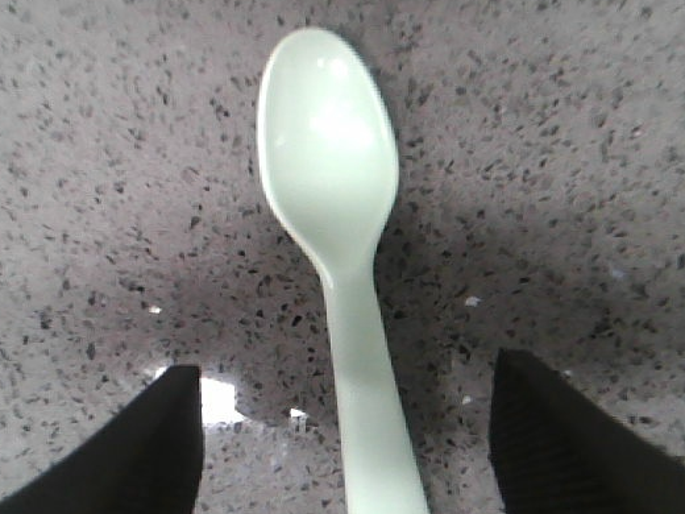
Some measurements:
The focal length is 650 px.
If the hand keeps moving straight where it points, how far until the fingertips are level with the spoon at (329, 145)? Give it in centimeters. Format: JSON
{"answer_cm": 5.2}
